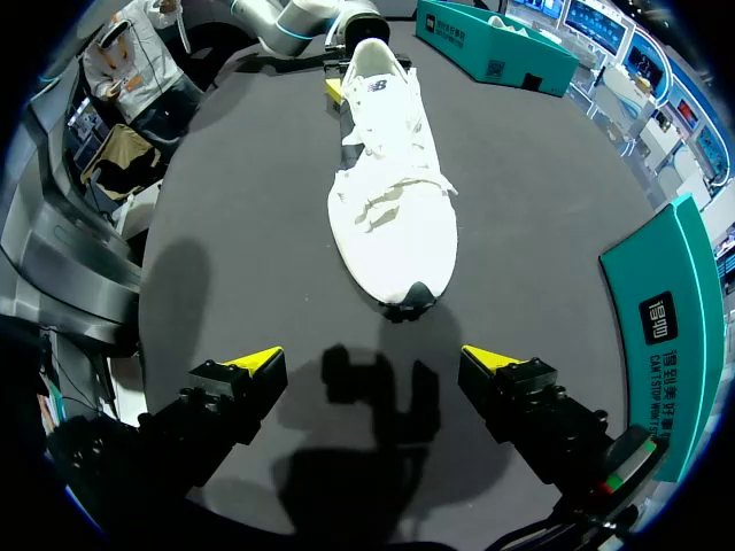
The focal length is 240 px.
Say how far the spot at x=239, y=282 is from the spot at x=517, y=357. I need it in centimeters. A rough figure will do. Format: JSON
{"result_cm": 28}
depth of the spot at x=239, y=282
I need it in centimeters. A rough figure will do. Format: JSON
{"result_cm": 22}
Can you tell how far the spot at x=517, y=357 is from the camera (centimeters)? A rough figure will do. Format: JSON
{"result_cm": 19}
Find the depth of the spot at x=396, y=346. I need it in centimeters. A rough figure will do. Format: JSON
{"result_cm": 20}
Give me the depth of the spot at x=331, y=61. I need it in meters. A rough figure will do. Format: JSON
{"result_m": 0.28}
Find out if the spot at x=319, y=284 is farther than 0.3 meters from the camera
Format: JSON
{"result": false}
